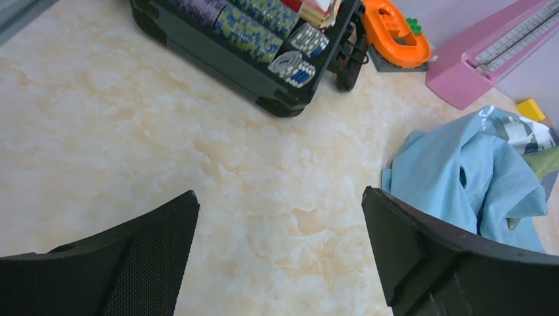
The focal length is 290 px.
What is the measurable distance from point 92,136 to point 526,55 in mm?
593

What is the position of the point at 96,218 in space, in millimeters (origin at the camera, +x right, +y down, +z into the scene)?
(-152, 49, 229)

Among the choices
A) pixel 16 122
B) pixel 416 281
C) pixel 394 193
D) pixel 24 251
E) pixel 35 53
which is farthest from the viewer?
pixel 394 193

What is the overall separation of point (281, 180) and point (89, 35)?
0.25 metres

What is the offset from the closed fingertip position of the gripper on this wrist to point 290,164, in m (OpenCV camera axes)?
(0.007, -0.012, 0.175)

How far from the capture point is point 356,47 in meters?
0.42

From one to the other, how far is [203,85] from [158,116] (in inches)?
2.48

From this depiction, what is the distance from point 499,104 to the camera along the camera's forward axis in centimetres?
59.5

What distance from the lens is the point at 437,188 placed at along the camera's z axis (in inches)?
12.46

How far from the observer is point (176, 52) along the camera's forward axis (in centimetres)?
31.2

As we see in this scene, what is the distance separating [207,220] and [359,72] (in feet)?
1.00

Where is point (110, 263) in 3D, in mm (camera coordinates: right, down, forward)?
(-44, 27, 72)

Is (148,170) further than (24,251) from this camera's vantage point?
Yes

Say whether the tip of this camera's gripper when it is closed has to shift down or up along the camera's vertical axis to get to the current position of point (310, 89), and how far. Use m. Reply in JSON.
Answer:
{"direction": "up", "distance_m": 0.095}

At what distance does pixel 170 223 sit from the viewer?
0.11m

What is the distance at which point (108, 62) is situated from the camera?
28.2 centimetres

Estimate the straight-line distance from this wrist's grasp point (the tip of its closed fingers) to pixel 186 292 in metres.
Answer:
0.15

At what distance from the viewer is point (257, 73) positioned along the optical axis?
292 millimetres

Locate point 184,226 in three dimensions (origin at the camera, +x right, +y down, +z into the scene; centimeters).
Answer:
(-4.4, 3.0, 12.5)

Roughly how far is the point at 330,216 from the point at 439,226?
229 mm

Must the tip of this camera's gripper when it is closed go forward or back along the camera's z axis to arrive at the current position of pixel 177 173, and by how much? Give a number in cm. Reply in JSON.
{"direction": "forward", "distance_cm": 12.0}

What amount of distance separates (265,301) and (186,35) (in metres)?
0.27

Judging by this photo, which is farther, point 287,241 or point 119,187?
point 287,241

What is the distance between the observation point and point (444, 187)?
32.0 centimetres

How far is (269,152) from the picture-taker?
31.9cm

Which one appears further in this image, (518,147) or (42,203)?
(518,147)

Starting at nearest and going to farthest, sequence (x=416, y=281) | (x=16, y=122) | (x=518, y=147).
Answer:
1. (x=416, y=281)
2. (x=16, y=122)
3. (x=518, y=147)
